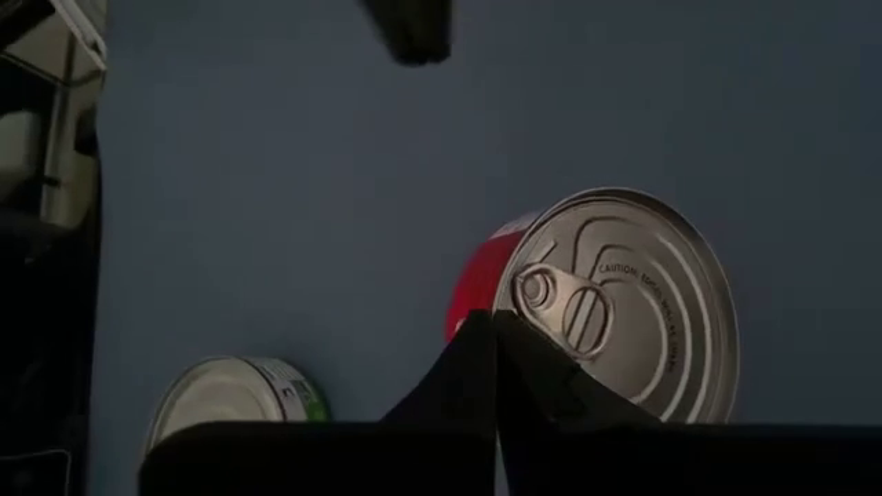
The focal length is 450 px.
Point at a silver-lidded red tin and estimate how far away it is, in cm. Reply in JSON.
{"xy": [601, 267], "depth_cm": 12.2}
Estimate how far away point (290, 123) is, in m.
0.266
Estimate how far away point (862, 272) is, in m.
0.143
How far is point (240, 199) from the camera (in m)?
0.267
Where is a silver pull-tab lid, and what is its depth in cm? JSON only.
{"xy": [558, 296], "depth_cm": 11.6}
